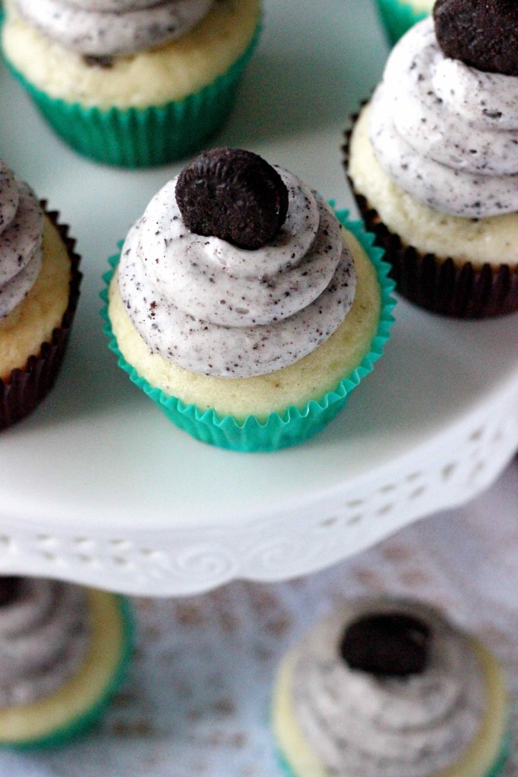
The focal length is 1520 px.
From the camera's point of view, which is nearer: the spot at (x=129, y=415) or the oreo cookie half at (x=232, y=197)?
the oreo cookie half at (x=232, y=197)
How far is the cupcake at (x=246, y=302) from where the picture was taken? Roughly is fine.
14 inches
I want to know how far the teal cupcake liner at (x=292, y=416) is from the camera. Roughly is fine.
15 inches
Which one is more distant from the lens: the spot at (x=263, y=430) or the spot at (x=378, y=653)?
the spot at (x=378, y=653)
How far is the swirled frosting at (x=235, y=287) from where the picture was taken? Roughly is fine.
14 inches
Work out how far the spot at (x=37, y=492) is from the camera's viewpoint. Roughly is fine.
15 inches
